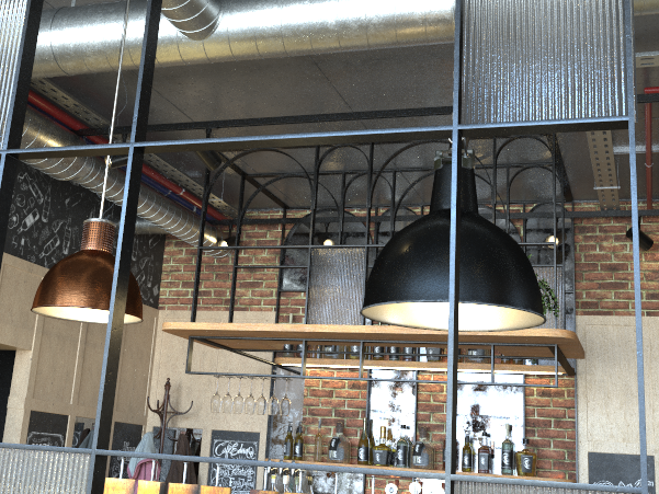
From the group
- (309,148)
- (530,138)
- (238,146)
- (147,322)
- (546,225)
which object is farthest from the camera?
(147,322)

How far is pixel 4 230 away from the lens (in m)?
2.24

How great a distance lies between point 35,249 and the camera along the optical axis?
6.02 m

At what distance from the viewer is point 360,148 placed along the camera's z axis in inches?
233

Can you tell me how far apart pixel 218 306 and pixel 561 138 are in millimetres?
3066

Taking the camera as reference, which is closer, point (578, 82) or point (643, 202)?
point (578, 82)

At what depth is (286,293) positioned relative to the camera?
728cm

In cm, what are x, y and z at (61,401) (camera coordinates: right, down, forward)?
(-173, 100, 629)

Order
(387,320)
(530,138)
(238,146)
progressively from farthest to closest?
(530,138) → (387,320) → (238,146)

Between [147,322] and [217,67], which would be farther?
[147,322]

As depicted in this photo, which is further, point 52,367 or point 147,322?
point 147,322

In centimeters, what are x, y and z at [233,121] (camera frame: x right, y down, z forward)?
(-52, -68, 513)

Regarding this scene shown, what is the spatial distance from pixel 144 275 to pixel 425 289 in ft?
16.6

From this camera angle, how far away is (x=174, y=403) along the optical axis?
7347 millimetres

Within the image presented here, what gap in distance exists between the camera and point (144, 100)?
2183mm

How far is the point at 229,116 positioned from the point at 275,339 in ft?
4.32

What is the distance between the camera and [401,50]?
450 centimetres

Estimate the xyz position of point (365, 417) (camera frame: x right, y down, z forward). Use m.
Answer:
(0.25, 1.17, 6.79)

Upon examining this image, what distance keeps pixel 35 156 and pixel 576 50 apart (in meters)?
1.24

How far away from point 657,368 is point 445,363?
1348mm

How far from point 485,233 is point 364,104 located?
2.62m

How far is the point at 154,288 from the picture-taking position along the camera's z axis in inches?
296

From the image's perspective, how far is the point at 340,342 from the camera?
18.6ft
